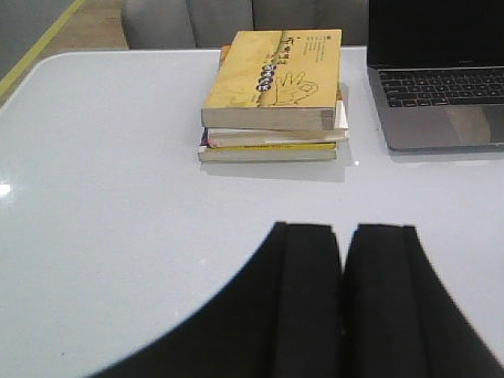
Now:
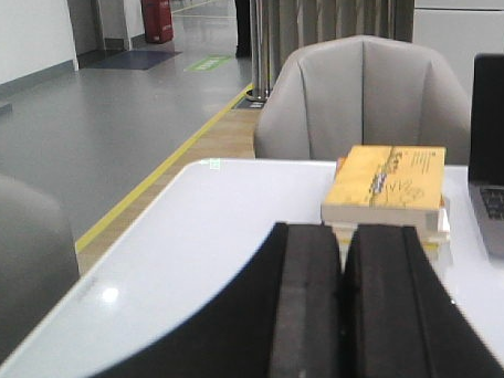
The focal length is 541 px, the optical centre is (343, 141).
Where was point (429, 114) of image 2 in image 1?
out of view
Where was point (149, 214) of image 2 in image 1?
out of view
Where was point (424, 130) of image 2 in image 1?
[320, 3]
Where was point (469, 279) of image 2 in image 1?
[368, 177]
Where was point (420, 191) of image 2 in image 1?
[314, 85]
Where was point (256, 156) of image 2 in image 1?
[129, 44]
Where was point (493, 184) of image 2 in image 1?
[393, 65]
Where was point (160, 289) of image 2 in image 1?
[11, 225]
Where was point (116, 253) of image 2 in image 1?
out of view
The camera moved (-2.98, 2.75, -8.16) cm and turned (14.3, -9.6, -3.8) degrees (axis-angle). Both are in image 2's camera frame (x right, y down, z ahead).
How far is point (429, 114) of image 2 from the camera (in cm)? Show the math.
Match in image 1: out of view, so can't triangulate
Depth by eye ≈ 118.7 cm
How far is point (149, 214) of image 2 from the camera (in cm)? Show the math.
Match in image 1: out of view, so can't triangulate
Depth by eye ≈ 77.9 cm
